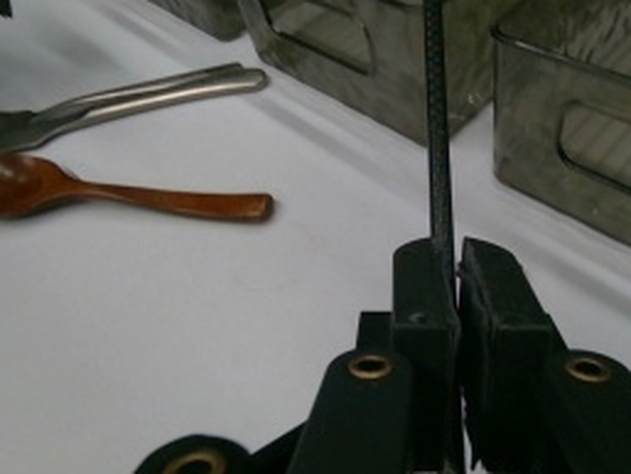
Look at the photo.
Does the surface at x=607, y=438 fall at a range of less than 0.03 m from the camera? (yes/no)
Answer:
No.
Compute the depth of the wooden spoon located at x=33, y=187 in camera coordinates.
Answer:
0.297 m.
What is the depth value of the surface at x=293, y=82?
Answer:
0.323 m.
Quick one: depth of the surface at x=251, y=391?
Answer:
0.208 m.
